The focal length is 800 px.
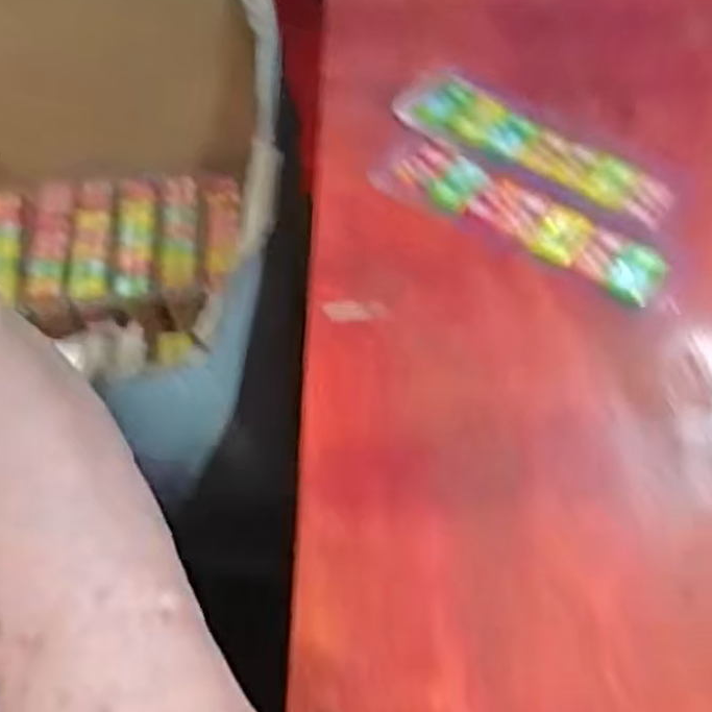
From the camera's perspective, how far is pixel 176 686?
20.1cm

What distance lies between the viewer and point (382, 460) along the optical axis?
0.933ft

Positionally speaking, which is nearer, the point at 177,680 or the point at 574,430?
the point at 177,680

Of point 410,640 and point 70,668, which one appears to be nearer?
point 70,668

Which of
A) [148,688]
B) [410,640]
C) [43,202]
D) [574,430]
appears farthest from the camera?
[43,202]

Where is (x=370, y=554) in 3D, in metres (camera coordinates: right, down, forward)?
(0.005, 0.064, 0.267)

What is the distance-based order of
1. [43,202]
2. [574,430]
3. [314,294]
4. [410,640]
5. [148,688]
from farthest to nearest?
[43,202]
[314,294]
[574,430]
[410,640]
[148,688]

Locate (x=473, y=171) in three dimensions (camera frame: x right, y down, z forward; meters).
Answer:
(0.052, -0.081, 0.346)

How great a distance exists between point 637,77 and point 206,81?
15.13 inches

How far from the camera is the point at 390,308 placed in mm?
318

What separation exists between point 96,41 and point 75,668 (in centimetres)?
54.5

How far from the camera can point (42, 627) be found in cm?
20.8

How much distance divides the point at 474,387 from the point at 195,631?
13.1cm

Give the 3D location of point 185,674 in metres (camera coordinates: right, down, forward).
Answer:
(-0.040, 0.076, 0.204)

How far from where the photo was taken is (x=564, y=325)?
304 mm

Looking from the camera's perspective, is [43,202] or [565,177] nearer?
[565,177]

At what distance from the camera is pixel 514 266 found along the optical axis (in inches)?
12.63

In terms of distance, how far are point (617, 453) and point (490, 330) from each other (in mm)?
67

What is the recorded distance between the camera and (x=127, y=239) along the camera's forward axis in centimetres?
70.7

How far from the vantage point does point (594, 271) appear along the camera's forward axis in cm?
31.5

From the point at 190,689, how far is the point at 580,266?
207 millimetres

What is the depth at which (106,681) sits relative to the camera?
0.651 ft

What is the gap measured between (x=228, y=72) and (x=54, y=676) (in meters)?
0.537
